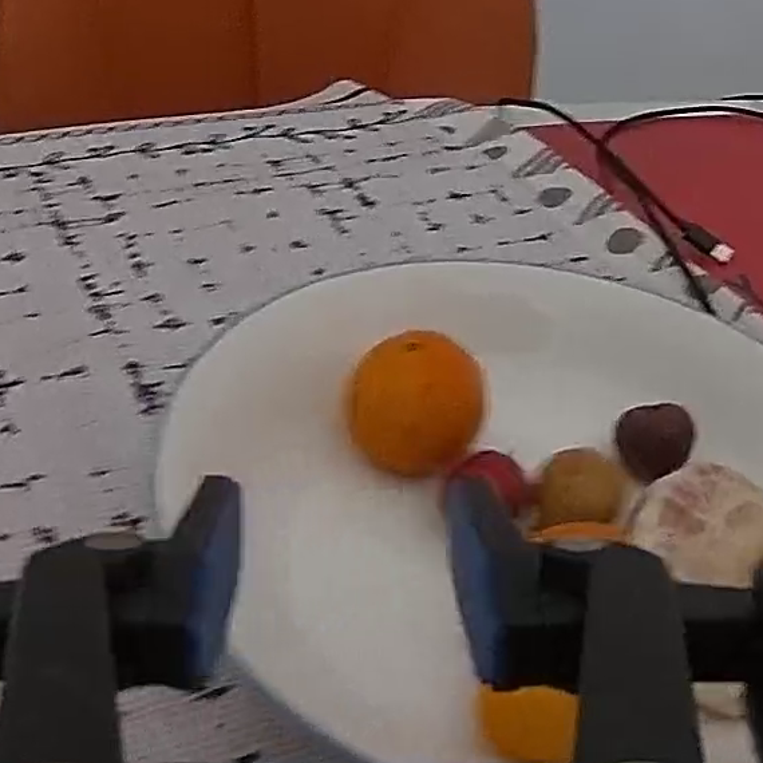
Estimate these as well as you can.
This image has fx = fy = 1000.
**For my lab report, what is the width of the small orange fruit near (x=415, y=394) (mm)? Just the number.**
41

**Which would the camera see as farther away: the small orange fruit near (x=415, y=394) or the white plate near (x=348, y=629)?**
small orange fruit

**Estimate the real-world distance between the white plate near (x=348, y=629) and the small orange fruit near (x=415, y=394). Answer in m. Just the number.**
0.069

